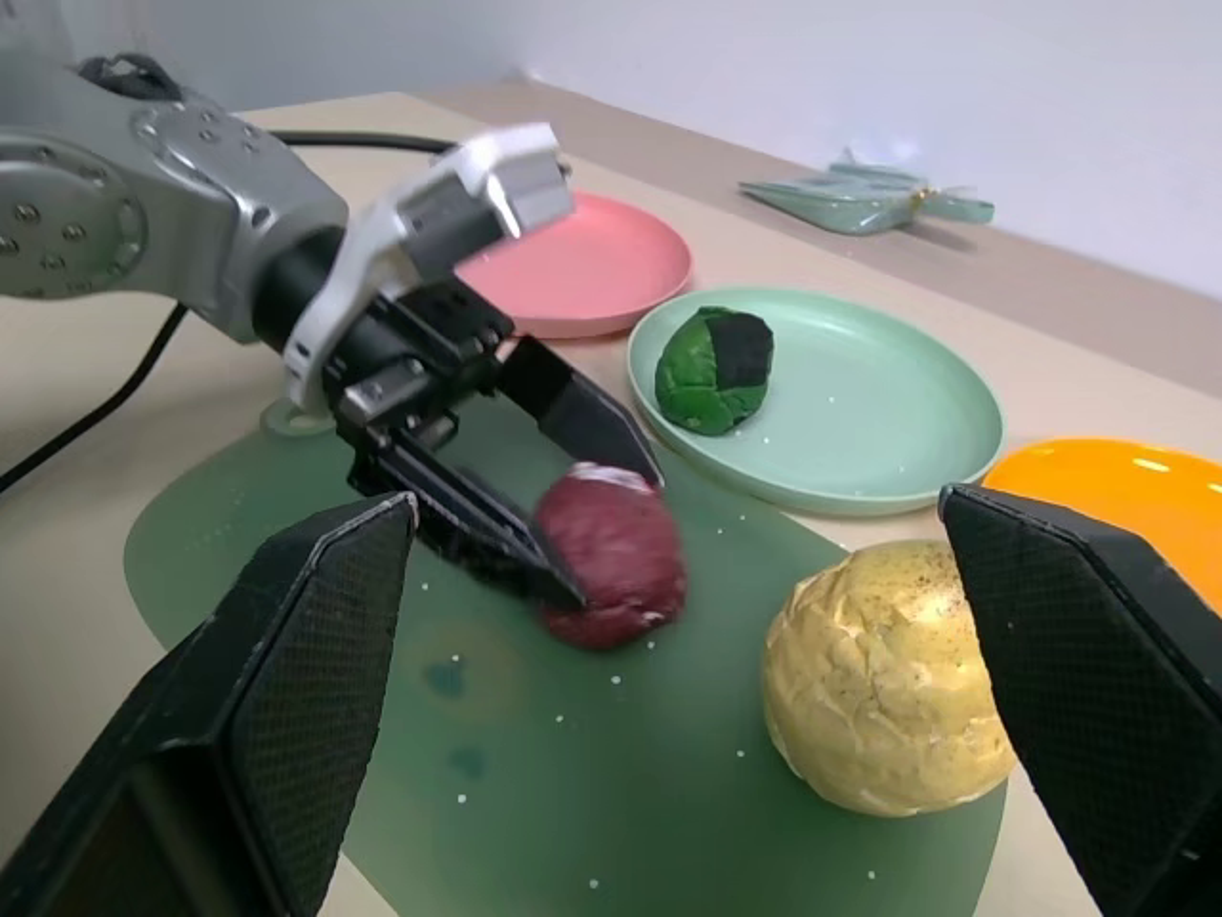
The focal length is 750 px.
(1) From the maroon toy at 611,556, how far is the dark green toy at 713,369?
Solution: 13.5cm
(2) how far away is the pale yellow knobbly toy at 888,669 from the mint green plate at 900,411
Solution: ~24.1cm
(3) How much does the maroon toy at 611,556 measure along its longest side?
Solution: It comes to about 6.1cm.
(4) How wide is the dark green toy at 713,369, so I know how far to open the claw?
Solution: Somewhere near 5.3cm.
